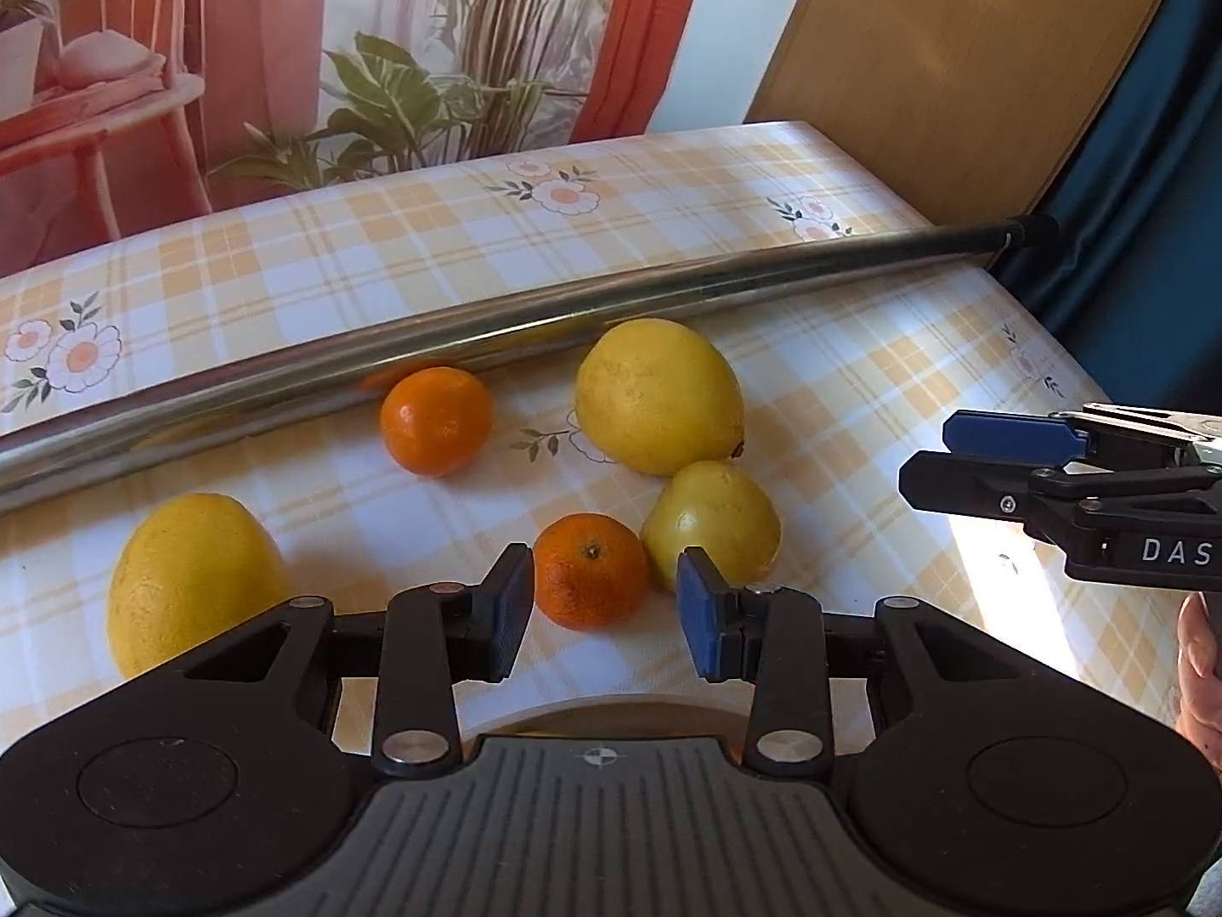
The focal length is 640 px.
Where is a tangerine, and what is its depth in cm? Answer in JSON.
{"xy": [590, 569], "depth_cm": 18.3}
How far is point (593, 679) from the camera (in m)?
0.190
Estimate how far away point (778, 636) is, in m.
0.086
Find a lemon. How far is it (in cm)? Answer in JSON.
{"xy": [712, 525], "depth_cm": 19.1}
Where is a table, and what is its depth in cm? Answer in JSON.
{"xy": [827, 362], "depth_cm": 31.4}
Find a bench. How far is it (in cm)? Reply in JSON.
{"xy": [868, 378], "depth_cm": 31.6}
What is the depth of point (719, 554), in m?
0.190
